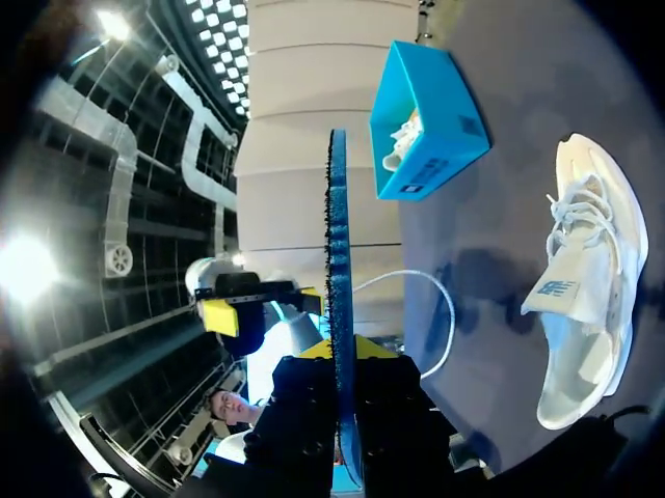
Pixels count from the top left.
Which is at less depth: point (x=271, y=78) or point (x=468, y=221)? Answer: Point (x=468, y=221).
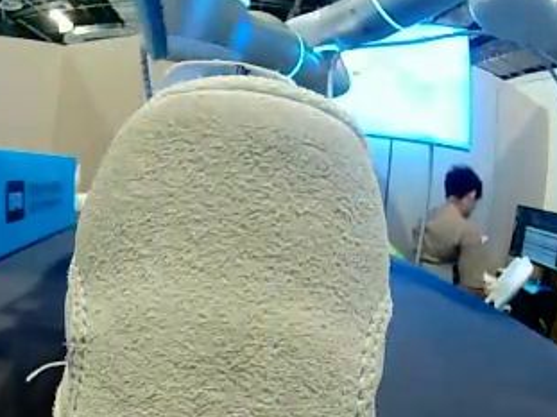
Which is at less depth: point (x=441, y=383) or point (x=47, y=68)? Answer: Point (x=441, y=383).
